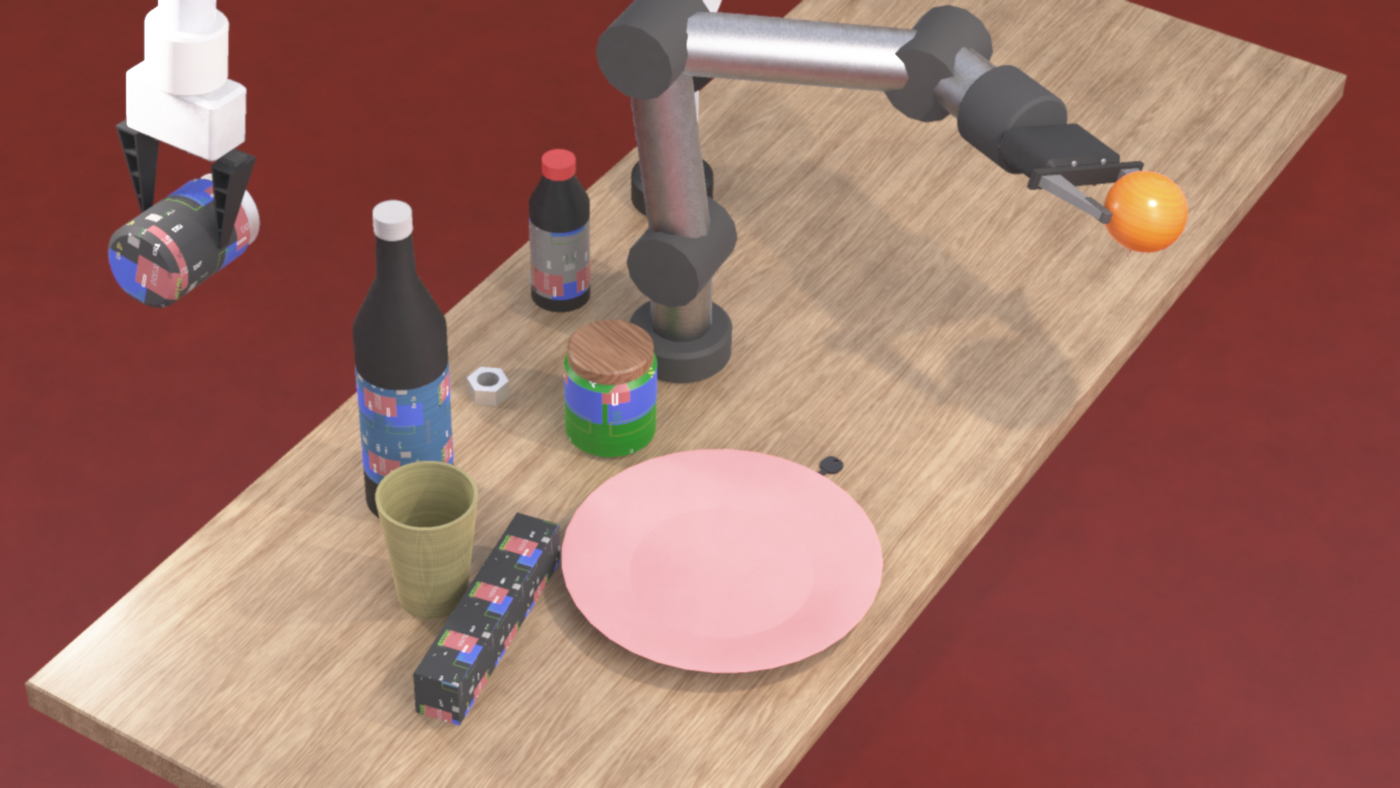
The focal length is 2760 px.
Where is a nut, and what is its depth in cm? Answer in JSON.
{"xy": [482, 389], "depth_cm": 243.0}
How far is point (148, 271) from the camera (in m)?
2.39
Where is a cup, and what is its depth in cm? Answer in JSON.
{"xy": [428, 534], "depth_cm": 216.1}
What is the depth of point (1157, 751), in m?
3.00
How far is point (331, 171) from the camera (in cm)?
378.3
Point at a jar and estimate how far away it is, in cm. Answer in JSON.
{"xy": [177, 244], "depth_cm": 237.7}
